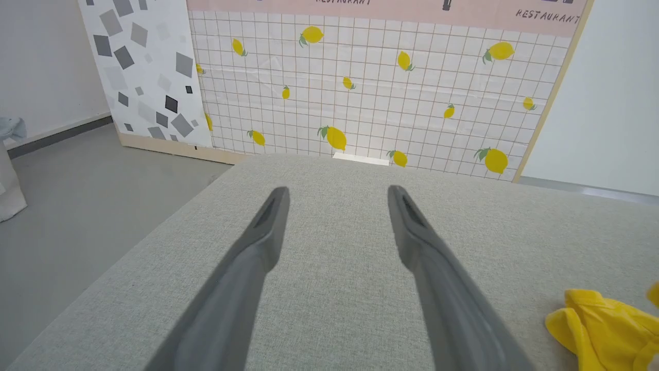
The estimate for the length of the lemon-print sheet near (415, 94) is 1195 millimeters.
